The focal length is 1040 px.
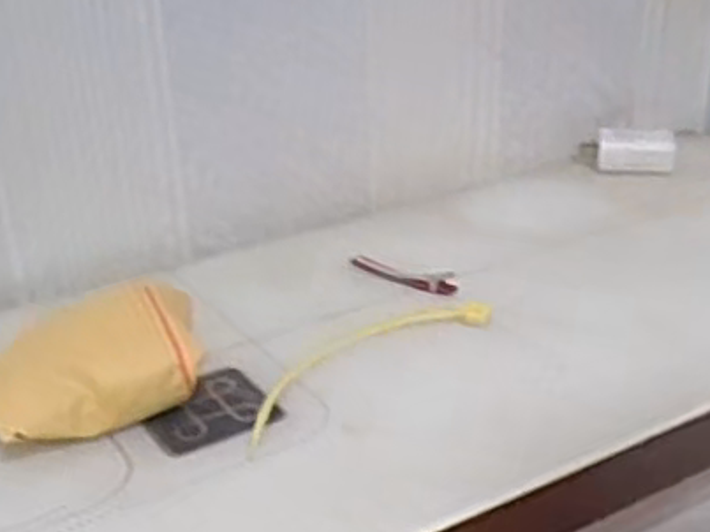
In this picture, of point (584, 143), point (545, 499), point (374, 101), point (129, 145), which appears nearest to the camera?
point (545, 499)

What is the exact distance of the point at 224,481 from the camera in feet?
1.619

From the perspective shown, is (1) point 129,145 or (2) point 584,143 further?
(2) point 584,143

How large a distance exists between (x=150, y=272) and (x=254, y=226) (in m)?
0.082

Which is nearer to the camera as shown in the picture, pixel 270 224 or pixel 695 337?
pixel 695 337

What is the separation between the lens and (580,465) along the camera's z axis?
0.496 m

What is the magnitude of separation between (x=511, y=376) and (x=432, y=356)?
49 millimetres

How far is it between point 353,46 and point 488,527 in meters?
0.398

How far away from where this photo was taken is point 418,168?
2.637ft

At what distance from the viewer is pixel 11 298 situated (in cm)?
65.8

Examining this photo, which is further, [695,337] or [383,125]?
[383,125]

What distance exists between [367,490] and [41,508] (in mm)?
151

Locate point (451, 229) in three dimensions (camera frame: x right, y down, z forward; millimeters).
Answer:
(69, -25, 742)

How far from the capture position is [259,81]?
726 mm

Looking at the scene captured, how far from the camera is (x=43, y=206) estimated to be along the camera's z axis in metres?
0.664

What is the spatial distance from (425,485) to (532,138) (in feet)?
1.467

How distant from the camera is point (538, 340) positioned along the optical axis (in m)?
0.601

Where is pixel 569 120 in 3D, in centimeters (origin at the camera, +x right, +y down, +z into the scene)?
(17.8, -11.9, 87.3)

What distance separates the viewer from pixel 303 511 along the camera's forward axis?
0.469 meters

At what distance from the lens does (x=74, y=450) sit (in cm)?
51.0

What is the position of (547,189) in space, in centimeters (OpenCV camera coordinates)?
(15.1, -6.0, 82.6)

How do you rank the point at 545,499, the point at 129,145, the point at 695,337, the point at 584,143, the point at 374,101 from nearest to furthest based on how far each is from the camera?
the point at 545,499 < the point at 695,337 < the point at 129,145 < the point at 374,101 < the point at 584,143

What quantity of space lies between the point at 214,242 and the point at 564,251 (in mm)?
241
